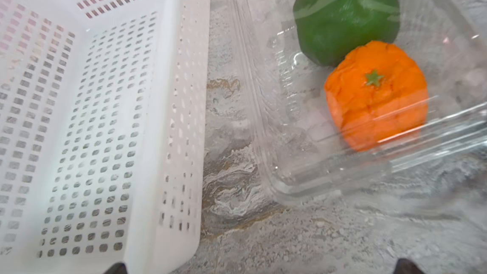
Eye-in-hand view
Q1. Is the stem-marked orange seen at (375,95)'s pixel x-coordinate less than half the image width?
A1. no

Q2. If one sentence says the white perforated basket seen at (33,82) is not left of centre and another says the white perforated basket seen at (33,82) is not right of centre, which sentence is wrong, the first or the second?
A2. the first

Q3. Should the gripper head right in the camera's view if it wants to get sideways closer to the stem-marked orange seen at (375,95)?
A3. yes

